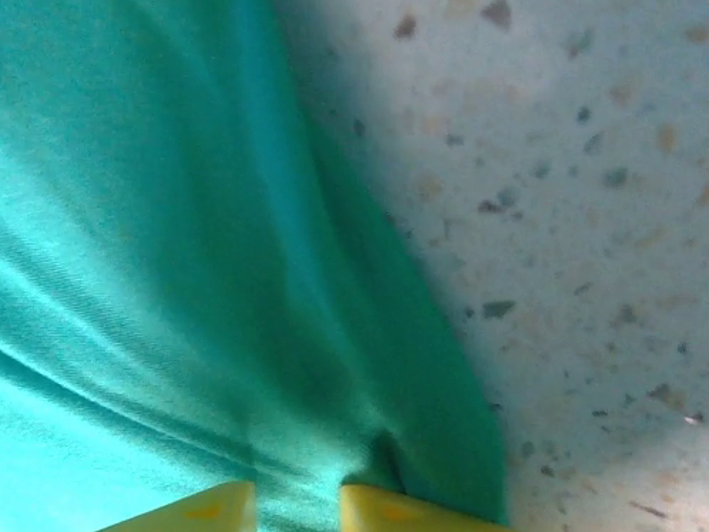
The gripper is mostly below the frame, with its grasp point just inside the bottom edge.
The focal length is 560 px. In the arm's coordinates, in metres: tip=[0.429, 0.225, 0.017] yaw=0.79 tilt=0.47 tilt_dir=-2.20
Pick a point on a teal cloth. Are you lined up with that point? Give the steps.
Teal cloth: at (127, 295)
Going straight down, the gripper lands at: (300, 508)
Offset right in the picture ≈ -0.028 m
Offset up in the picture ≈ 0.035 m
Picture right, in the arm's axes = (cos(yaw), sin(yaw)) = (cos(0.79), sin(0.79)) = (0.704, 0.710)
Picture up, in the arm's axes = (-sin(yaw), cos(yaw)) = (-0.710, 0.704)
Move = offset right · picture right + offset up · picture up = -0.028 · (0.704, 0.710) + 0.035 · (-0.710, 0.704) = (-0.045, 0.005) m
Goal = tip + move = (0.429, 0.225) + (-0.045, 0.005) = (0.384, 0.230) m
Length of the move = √((-0.045)² + 0.005²) = 0.045 m
Lined up (within 0.02 m)? 0.045 ≥ 0.02, so no
